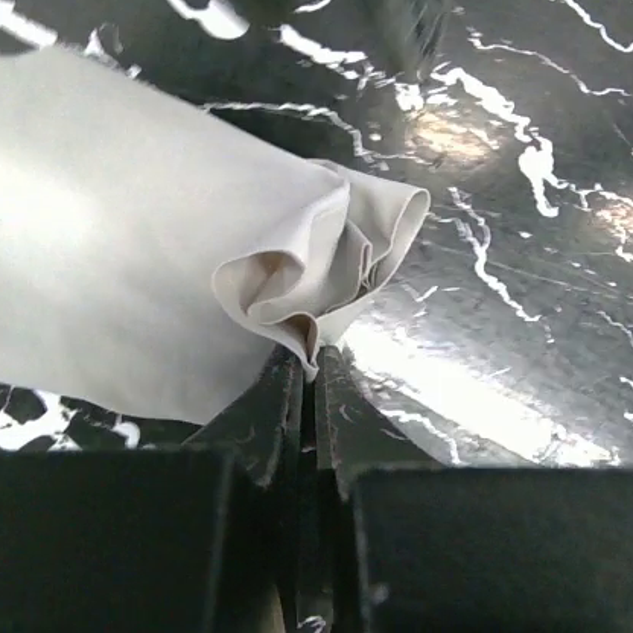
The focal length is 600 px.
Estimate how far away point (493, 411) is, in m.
0.156
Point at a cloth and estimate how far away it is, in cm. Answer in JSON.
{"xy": [54, 227], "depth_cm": 15.0}
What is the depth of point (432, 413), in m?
0.156
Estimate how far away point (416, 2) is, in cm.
9.5
